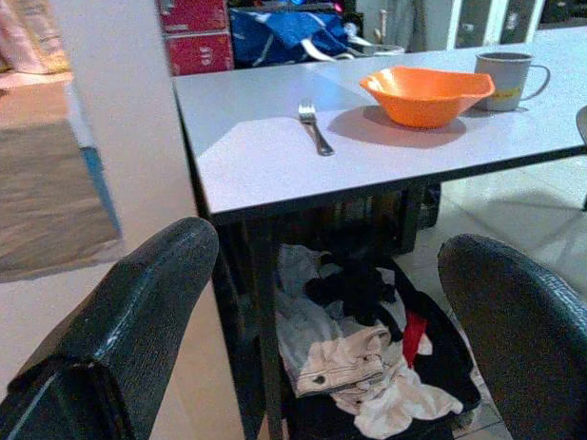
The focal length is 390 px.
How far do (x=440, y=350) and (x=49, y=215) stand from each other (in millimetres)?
780

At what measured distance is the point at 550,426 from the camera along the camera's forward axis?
66 millimetres

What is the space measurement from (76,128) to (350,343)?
0.612m

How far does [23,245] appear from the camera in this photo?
0.444 metres

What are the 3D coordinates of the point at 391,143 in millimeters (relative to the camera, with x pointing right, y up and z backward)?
(129, 100, -507)

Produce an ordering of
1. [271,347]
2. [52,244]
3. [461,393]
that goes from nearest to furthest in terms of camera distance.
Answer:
[52,244] → [271,347] → [461,393]

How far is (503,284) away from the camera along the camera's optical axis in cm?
7.8

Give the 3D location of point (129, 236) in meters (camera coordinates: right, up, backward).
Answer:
(-0.206, -0.021, -0.484)

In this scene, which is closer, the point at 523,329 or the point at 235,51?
the point at 523,329

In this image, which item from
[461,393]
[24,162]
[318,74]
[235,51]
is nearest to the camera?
[24,162]

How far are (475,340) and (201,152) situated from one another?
0.468m

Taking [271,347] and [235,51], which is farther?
[235,51]

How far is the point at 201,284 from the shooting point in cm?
9.7

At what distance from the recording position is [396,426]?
665mm

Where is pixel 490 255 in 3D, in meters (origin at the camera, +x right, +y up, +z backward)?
(0.043, -0.008, -0.084)

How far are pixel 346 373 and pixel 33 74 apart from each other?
0.772 meters

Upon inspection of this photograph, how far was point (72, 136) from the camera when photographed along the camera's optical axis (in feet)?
1.326

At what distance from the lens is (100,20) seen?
36.5cm

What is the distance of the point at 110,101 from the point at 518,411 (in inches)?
17.05

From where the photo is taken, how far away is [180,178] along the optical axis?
46.7 cm

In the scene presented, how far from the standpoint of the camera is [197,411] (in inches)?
28.00

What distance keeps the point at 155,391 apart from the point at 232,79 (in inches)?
35.56

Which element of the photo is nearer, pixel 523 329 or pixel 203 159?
pixel 523 329
